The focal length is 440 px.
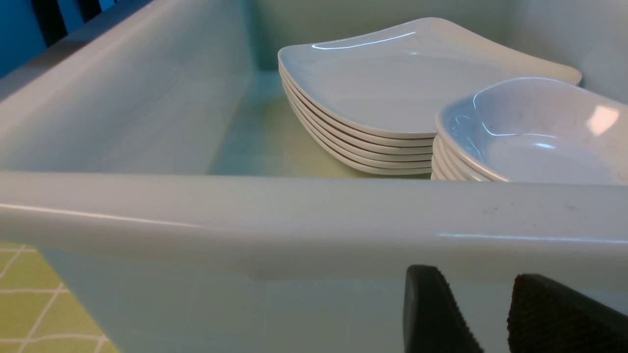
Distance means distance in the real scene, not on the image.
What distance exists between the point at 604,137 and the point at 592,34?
15.9 centimetres

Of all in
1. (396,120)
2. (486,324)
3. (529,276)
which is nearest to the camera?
(529,276)

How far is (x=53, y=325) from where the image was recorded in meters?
0.288

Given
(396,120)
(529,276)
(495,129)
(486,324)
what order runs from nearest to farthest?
(529,276)
(486,324)
(495,129)
(396,120)

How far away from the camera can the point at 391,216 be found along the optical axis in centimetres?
12.8

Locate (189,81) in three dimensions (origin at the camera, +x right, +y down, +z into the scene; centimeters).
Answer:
(-11.0, -8.7, 38.3)

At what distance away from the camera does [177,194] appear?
0.131m

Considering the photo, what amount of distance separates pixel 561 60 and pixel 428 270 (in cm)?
40.3

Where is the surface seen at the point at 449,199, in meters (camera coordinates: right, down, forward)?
(0.040, 0.005, 0.133)

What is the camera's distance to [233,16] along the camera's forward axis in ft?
1.664

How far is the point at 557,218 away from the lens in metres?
0.123

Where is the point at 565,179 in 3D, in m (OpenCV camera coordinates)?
(0.139, -0.002, 0.249)

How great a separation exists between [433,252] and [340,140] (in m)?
0.237

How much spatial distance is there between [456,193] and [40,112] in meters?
0.196

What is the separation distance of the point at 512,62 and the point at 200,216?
407 millimetres

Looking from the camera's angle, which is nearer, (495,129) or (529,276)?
(529,276)

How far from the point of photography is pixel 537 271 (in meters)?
0.124

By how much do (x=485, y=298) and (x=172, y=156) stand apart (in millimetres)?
264

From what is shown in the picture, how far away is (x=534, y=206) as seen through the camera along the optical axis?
0.417 feet

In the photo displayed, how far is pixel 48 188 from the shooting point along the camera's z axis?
134 millimetres

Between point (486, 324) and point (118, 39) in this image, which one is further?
point (118, 39)

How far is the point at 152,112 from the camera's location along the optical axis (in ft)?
1.040

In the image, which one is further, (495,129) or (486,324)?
(495,129)
